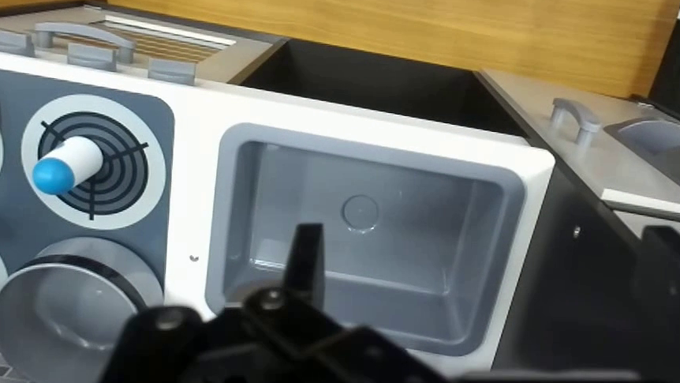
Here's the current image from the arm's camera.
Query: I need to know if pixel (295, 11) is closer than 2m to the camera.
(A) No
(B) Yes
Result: B
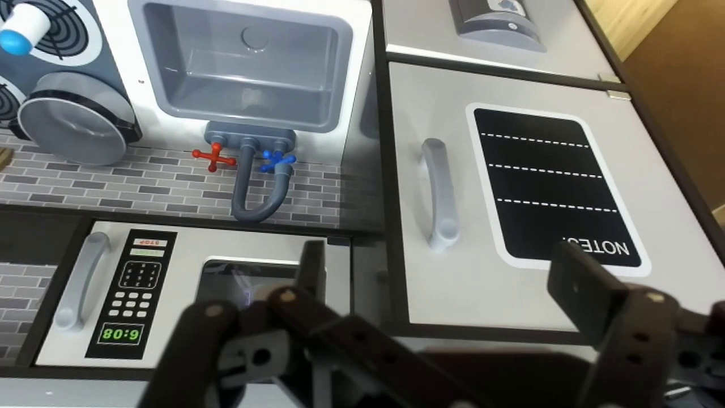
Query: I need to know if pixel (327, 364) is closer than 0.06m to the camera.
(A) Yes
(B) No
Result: B
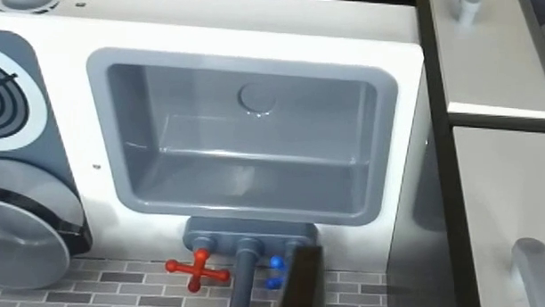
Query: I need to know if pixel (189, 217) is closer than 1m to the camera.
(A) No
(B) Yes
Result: B
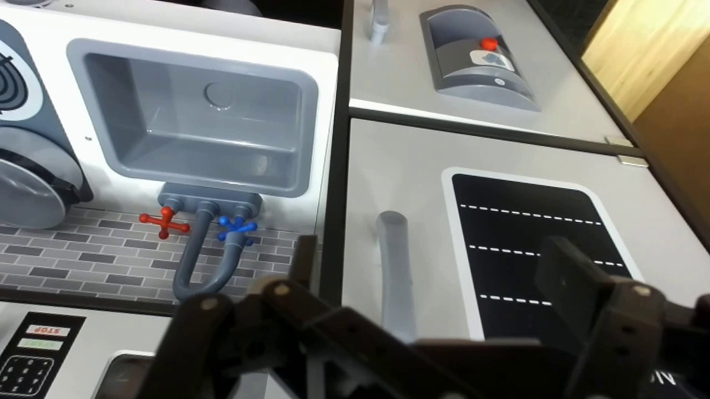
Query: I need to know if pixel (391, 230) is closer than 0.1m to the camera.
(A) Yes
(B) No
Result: B
